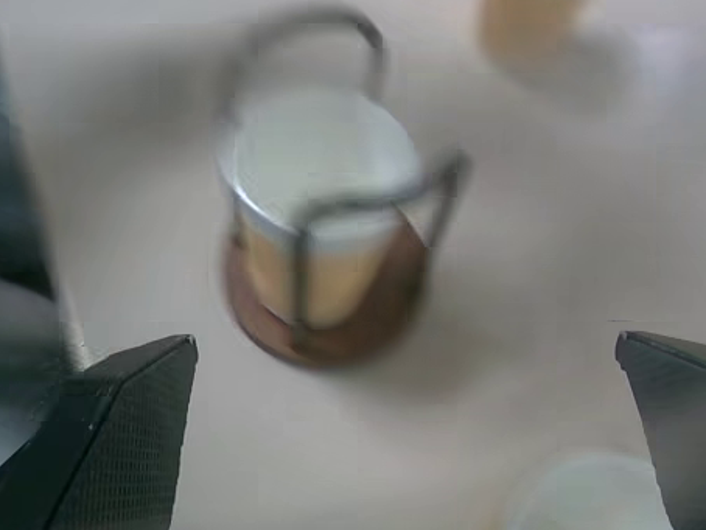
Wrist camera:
> Which is more close to camera, the spot at pixel x=151, y=131 or the spot at pixel x=143, y=488?
The spot at pixel x=143, y=488
> I'd like the distance from the camera to the spot at pixel x=151, y=367.
84 millimeters
> How much distance lies between the spot at pixel x=680, y=457 and the spot at pixel x=151, y=131, point to point?
337 millimeters
